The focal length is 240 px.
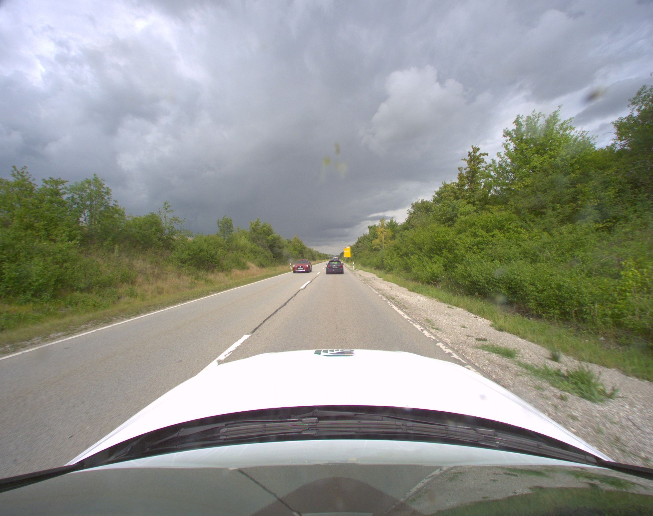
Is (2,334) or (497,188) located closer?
(2,334)

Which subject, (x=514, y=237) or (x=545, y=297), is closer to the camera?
(x=545, y=297)

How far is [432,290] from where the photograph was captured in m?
10.9

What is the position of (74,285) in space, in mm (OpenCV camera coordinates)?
(-9512, 1058, 9076)

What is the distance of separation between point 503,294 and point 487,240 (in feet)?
11.7

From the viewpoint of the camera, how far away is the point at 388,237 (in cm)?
4209

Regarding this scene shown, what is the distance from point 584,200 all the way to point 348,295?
28.5 ft

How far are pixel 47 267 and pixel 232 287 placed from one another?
691cm

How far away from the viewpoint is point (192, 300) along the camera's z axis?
9.69 meters

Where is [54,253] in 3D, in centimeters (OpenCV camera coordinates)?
(-1020, -12, 902)

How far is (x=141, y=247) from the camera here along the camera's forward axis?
53.0 ft

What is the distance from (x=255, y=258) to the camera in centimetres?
3356

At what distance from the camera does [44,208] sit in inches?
451

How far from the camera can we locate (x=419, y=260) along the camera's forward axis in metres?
15.8

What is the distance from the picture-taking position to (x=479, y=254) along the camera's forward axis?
33.9 ft

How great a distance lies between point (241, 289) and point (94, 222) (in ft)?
36.3

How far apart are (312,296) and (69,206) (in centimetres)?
1368

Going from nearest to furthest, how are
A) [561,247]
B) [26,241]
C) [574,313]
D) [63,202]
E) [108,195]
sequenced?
[574,313] < [561,247] < [26,241] < [63,202] < [108,195]

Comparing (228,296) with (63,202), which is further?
(63,202)

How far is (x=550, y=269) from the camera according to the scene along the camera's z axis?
21.9 feet

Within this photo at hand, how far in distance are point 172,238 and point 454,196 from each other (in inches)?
820

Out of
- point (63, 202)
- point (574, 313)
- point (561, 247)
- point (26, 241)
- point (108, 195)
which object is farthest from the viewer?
point (108, 195)

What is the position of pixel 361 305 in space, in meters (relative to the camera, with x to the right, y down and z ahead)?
(0.98, 1.52, 7.75)
